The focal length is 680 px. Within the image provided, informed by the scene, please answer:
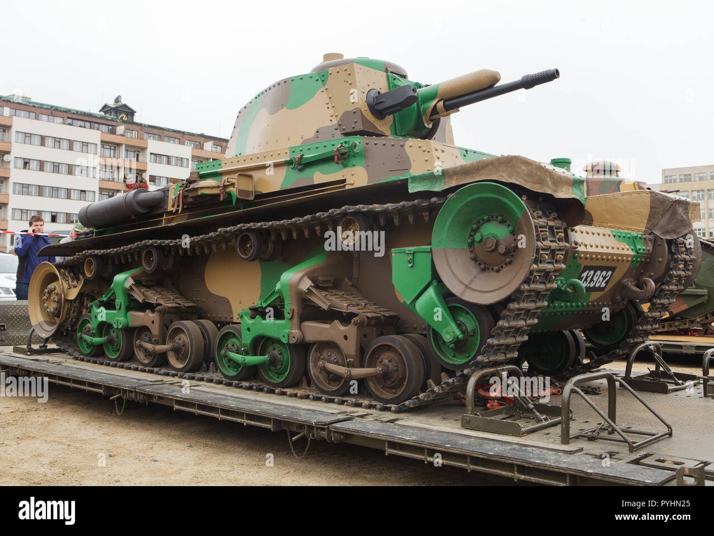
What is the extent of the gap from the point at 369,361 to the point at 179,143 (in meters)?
65.1

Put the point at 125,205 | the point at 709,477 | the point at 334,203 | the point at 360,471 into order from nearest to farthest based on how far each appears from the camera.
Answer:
the point at 709,477 → the point at 360,471 → the point at 334,203 → the point at 125,205

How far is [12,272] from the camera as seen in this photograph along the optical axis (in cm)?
2009

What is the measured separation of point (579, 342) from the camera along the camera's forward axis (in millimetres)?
9293

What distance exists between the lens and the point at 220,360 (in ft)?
30.5

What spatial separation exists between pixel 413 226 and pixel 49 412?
19.3 ft

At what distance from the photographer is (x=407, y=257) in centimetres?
704

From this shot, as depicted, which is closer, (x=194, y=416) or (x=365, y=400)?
(x=365, y=400)

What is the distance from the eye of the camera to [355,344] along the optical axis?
24.5 feet

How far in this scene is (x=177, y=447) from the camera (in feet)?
24.6

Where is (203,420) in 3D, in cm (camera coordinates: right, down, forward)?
(-202, 200, 894)

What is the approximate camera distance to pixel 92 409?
9.71 meters

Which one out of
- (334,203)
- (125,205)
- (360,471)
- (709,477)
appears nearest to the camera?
(709,477)

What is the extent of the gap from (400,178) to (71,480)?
4.30m

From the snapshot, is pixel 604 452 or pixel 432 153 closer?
pixel 604 452

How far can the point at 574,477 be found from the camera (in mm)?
4717

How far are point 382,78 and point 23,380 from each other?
24.4ft

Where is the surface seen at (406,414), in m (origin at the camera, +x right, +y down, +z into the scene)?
(0.50, 1.47, 6.82)

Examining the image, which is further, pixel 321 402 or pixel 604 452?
pixel 321 402

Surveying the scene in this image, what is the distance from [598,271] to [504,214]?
2062mm

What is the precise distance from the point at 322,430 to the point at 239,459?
124cm

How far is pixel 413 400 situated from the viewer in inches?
266

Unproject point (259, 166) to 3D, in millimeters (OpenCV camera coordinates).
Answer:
(-1283, -1323, 8894)
